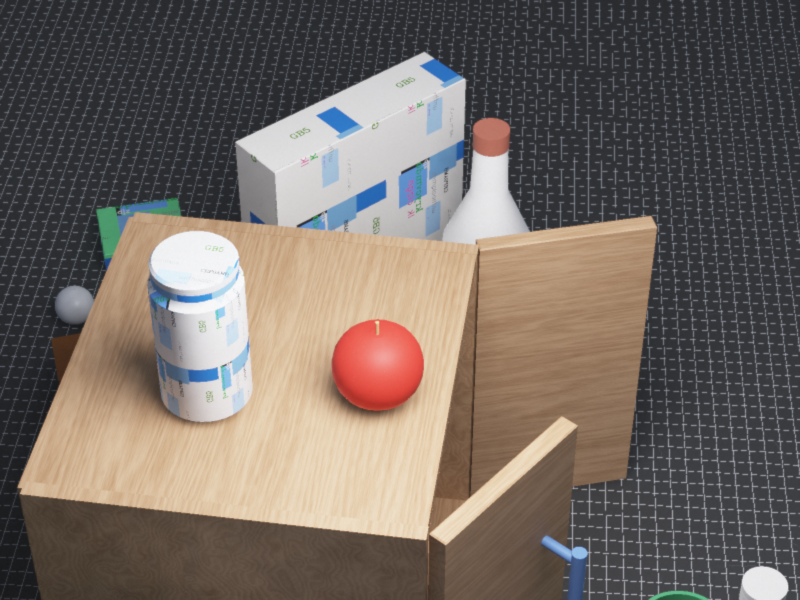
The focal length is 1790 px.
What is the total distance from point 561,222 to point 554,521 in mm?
621

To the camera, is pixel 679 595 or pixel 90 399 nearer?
pixel 90 399

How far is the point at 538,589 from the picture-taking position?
4.258 feet

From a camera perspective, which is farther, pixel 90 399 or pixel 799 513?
pixel 799 513

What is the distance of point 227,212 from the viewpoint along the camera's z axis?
1846 millimetres

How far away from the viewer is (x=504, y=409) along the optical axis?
4.846 feet

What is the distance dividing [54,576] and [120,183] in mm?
731

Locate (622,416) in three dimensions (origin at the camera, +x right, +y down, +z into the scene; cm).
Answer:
(18.8, 9.9, 151.2)

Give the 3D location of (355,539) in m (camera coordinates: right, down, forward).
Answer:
(-0.029, 0.154, 1.151)

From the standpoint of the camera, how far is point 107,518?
1174 millimetres

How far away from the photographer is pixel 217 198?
6.114 ft

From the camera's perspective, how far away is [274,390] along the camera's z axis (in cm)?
124.2

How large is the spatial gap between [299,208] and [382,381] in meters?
0.325

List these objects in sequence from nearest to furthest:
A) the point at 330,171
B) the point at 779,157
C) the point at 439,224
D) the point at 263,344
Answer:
1. the point at 263,344
2. the point at 330,171
3. the point at 439,224
4. the point at 779,157

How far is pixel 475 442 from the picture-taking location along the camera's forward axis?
4.910ft

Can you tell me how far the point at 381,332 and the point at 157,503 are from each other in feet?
0.612

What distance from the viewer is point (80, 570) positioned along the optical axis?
3.986ft
